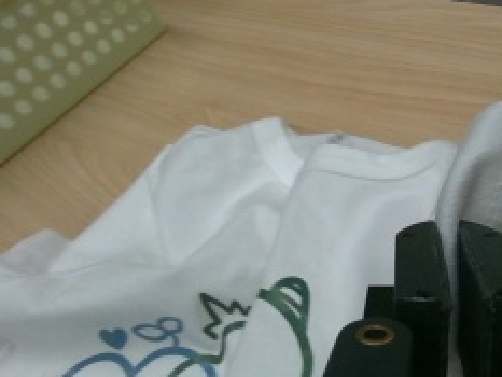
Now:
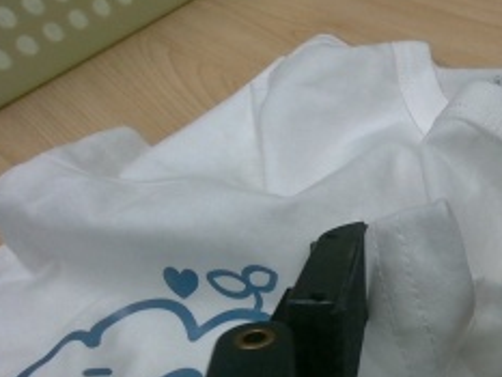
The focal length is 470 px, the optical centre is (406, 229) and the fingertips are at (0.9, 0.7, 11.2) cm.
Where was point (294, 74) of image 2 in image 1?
[176, 164]
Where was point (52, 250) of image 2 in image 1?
[6, 336]
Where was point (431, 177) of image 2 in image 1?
[290, 222]
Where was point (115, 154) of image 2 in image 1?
[41, 253]
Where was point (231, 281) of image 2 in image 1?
[151, 330]
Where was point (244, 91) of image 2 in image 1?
[141, 181]
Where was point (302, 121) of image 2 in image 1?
[188, 200]
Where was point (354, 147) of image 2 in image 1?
[228, 213]
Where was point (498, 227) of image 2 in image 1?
[336, 253]
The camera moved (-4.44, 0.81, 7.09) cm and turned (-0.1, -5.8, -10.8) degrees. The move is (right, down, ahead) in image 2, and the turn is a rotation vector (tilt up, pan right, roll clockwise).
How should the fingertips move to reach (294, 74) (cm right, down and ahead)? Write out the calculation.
In image 1: (176, 164)
Lens distortion: small
With the camera's turn undone = (176, 164) rotated by (0.1, 5.8, 10.8) degrees = (247, 130)
Parallax in y = 130 - 74 = 56 px
Pixels from centre = 130 - 229 = -99 px
Depth = (focal length * move down - pixels from centre * move ahead) / parallax = (470 * 0.81 - (-99) * 7.09) / 56 = (380.7 - (-701.91)) / 56 = 1082.61 / 56 = 19.3 cm
Right of the camera = (x - centre x) * depth / focal length = (294 - 406) * 19.3 / 470 = -4.6 cm
Down from the camera = (y - centre y) * depth / focal length = (74 - 229) * 19.3 / 470 = -6.4 cm
Offset = (right, down, depth) - fingertips = (-4.6, -6.4, 19.3) - (0.9, 0.7, 11.2) = (-5.5, -7.1, 8.1) cm
Would the fingertips close on that exact spot? no
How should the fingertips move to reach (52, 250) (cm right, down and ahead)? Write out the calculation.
In image 1: (6, 336)
Lens distortion: small, but the point shifts too little to triangulate reliably
Depth by eye ~ 16.8 cm
Right of the camera ~ -12.8 cm
Down from the camera ~ 0.8 cm
Offset = (right, down, depth) - fingertips = (-12.8, 0.8, 16.8) - (0.9, 0.7, 11.2) = (-13.7, 0.1, 5.6) cm
Would the fingertips close on that exact spot? no
